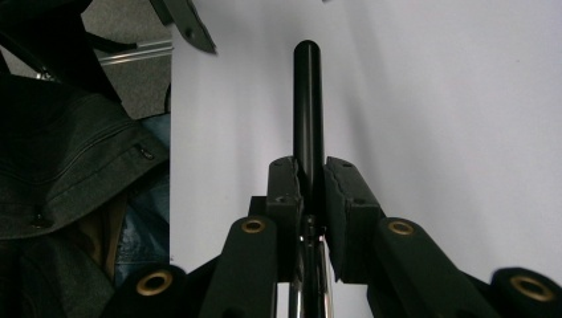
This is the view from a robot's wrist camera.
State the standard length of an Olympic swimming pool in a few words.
50 metres long
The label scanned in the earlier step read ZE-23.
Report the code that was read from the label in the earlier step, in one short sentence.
The label read ZE-23.
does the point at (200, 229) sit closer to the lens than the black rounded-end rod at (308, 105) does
no
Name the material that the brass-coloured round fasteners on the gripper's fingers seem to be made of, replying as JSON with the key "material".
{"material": "metal"}
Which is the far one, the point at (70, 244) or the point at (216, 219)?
point at (70, 244)
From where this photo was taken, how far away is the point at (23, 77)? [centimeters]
34.5
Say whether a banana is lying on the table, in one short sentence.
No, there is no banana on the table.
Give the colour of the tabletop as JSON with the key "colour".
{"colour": "white"}
